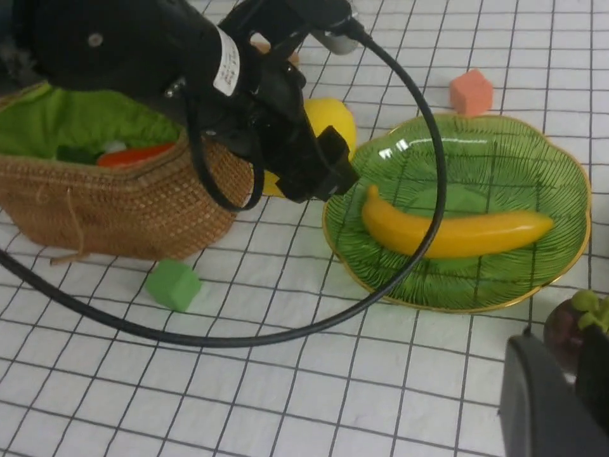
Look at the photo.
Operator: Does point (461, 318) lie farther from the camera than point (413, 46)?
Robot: nope
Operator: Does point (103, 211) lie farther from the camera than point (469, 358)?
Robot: yep
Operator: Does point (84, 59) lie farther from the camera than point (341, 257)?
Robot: nope
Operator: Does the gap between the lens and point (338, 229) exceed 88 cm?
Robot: nope
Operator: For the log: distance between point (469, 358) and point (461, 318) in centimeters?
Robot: 4 cm
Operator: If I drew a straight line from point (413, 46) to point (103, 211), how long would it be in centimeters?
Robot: 47 cm
